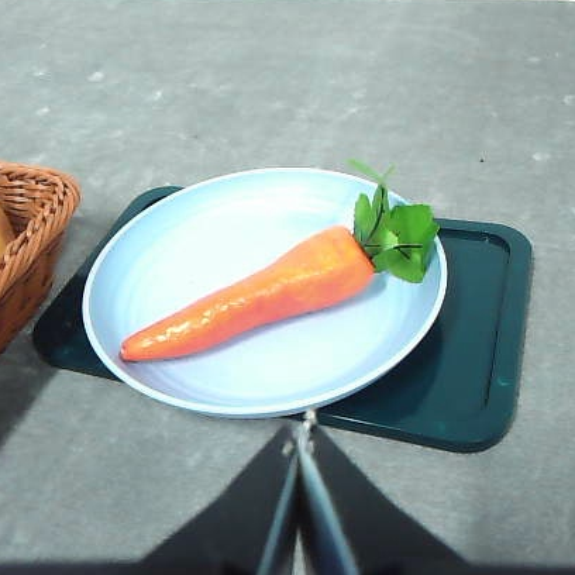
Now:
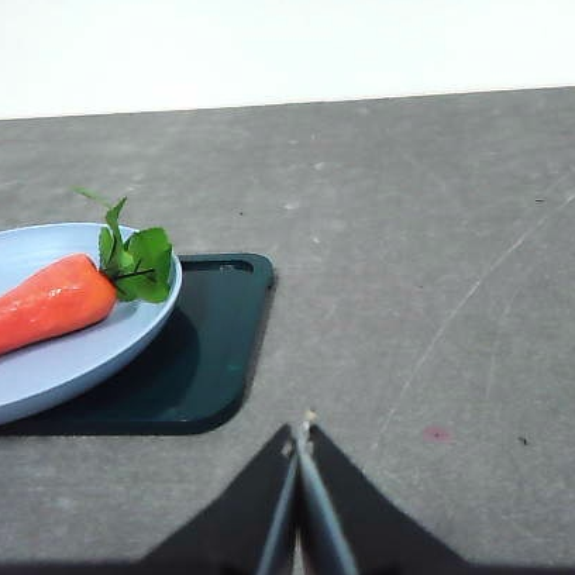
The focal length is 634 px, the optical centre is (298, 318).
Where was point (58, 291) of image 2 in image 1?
[322, 270]
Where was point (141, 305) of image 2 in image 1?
[390, 279]
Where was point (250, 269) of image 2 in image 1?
[505, 248]
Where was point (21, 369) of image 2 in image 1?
[281, 344]
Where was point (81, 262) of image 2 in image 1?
[343, 238]
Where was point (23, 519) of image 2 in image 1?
hidden
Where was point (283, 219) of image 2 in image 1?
[533, 175]
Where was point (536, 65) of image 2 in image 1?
out of view
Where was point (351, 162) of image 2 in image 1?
out of view
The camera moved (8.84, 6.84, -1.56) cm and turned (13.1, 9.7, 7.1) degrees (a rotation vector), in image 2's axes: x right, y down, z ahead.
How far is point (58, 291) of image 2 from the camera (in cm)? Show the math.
Match in image 1: (322, 270)
Lens distortion: small
With the camera's turn undone = (322, 270) rotated by (-13.1, -9.7, -7.1) degrees = (217, 420)
Disparity in x = 217 − 58 = 159 px
Pixels from centre = 217 − 298 = -81 px
Depth = (focal length × move right − pixels from centre × move ahead) / disparity = (634 × 8.84 − (-81) × (-1.56)) / 159 = (5604.56 − 126.36) / 159 = 5478.2 / 159 = 34.5 cm
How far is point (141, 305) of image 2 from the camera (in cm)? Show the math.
Match in image 1: (390, 279)
Lens distortion: small
With the camera's turn undone = (390, 279) rotated by (-13.1, -9.7, -7.1) degrees = (286, 420)
Disparity in x = 286 − 141 = 145 px
Pixels from centre = 286 − 298 = -12 px
Depth = (focal length × move right − pixels from centre × move ahead) / disparity = (634 × 8.84 − (-12) × (-1.56)) / 145 = (5604.56 − 18.72) / 145 = 5585.84 / 145 = 38.5 cm
